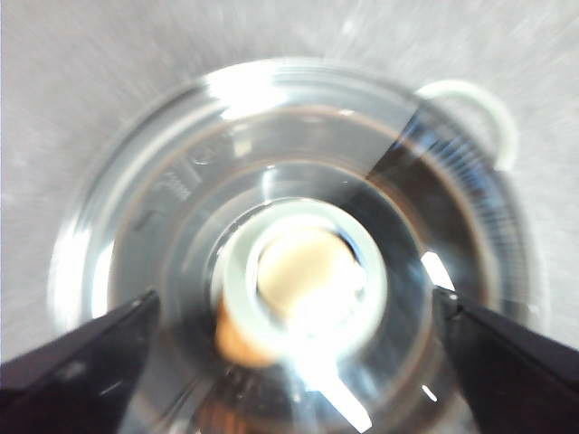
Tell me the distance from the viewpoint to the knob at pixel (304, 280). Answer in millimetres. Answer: 157
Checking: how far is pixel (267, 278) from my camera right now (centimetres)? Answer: 15.9
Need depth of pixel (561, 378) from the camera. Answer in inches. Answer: 3.1
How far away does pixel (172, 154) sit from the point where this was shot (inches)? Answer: 9.0
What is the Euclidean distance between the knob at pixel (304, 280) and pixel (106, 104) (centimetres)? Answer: 31.7
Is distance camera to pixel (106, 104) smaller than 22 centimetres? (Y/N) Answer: N
